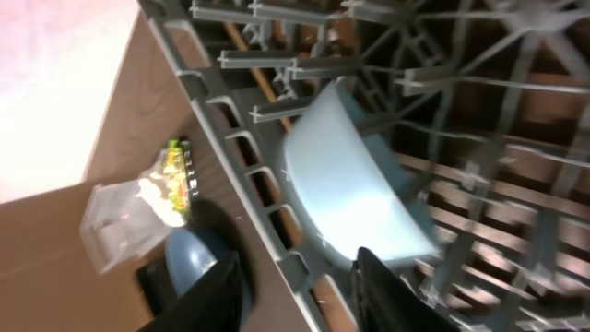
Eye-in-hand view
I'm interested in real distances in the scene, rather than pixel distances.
Q1. The point at (300,77) and the point at (126,125): distance?
A1. Around 23.4 inches, point to point.

Q2. Can you see whether the point at (370,232) or the point at (164,255) is farther from the camera?
A2. That would be the point at (164,255).

Q3. Hey, which is nearer the camera, the point at (126,125) or the point at (483,183)?
A3. the point at (483,183)

Q4. What is the distance between the camera and the point at (549,44)?
A4. Depth: 6.5 inches.

Q5. Distance of the point at (486,247) from the lens?
A5. About 8.9 inches from the camera.

Q6. how far away is the point at (300,77) from the camera in this shot
A6. Around 7.7 inches.

